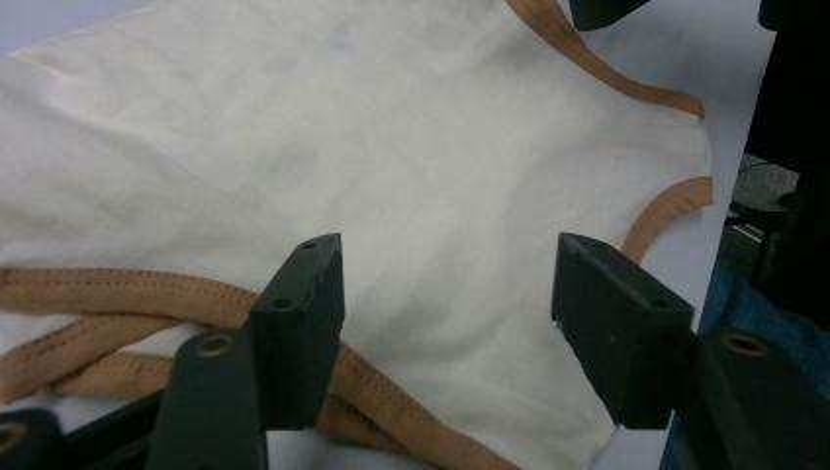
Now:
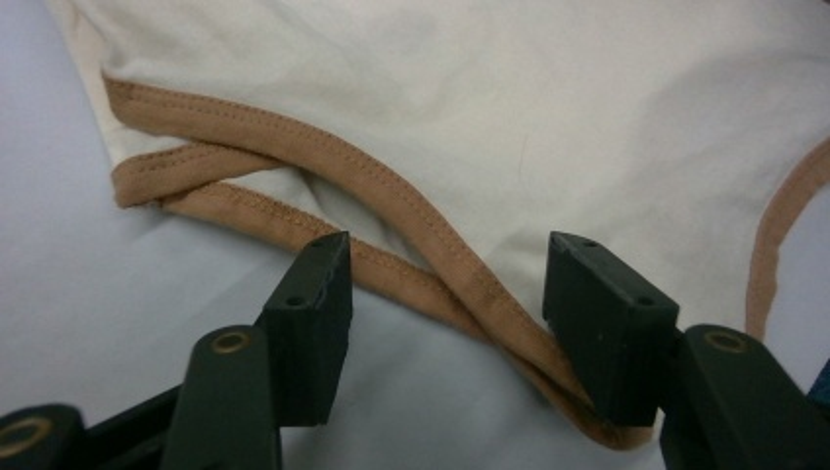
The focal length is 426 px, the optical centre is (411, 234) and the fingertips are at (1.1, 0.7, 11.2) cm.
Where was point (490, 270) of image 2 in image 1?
[395, 384]
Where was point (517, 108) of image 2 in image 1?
[399, 222]
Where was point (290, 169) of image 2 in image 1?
[192, 325]
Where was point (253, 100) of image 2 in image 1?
[145, 264]
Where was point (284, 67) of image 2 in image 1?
[174, 225]
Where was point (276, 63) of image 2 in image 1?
[165, 223]
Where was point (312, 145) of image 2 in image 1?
[211, 299]
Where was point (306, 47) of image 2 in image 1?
[193, 203]
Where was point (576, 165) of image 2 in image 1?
[457, 266]
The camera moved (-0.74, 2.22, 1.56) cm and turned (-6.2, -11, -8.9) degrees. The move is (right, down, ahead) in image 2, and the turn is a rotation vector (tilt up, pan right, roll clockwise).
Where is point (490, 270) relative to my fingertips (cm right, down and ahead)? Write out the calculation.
In image 1: (395, 384)
Lens distortion: small
Without the rotation = (395, 384) rotated by (6.2, 11, 8.9) degrees = (457, 337)
Shift in y = 337 - 270 = 67 px
Pixels from centre = 337 - 234 = 103 px
Depth = (focal length * move down - pixels from centre * move ahead) / shift = (426 * 2.22 - 103 * 1.56) / 67 = (945.72 - 160.68) / 67 = 785.04 / 67 = 11.7 cm
Right of the camera = (x - centre x) * depth / focal length = (490 - 411) * 11.7 / 426 = 2.2 cm
Down from the camera = (y - centre y) * depth / focal length = (270 - 234) * 11.7 / 426 = 1.0 cm
From the fingertips = (right, down, depth) - fingertips = (2.2, 1.0, 11.7) - (1.1, 0.7, 11.2) = (1.1, 0.3, 0.5) cm
Would closing now pinch that exact spot? yes
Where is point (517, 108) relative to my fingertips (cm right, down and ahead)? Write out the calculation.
In image 1: (399, 222)
Lens distortion: small
Without the rotation = (399, 222) rotated by (6.2, 11, 8.9) degrees = (487, 180)
Shift in y = 180 - 108 = 72 px
Pixels from centre = 180 - 234 = -54 px
Depth = (focal length * move down - pixels from centre * move ahead) / shift = (426 * 2.22 - (-54) * 1.56) / 72 = (945.72 - (-84.24)) / 72 = 1029.96 / 72 = 14.3 cm
Right of the camera = (x - centre x) * depth / focal length = (517 - 411) * 14.3 / 426 = 3.6 cm
Down from the camera = (y - centre y) * depth / focal length = (108 - 234) * 14.3 / 426 = -4.2 cm
From the fingertips = (right, down, depth) - fingertips = (3.6, -4.2, 14.3) - (1.1, 0.7, 11.2) = (2.5, -4.9, 3.1) cm
Would closing now pinch that exact spot? no
